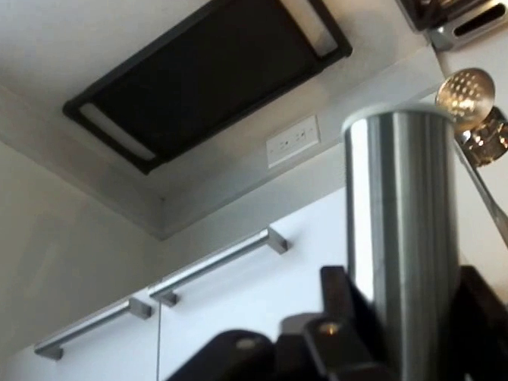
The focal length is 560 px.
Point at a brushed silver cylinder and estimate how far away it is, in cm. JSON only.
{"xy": [401, 193], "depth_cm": 14.9}
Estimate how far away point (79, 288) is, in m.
1.015
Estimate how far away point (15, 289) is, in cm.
90.2
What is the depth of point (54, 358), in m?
0.728
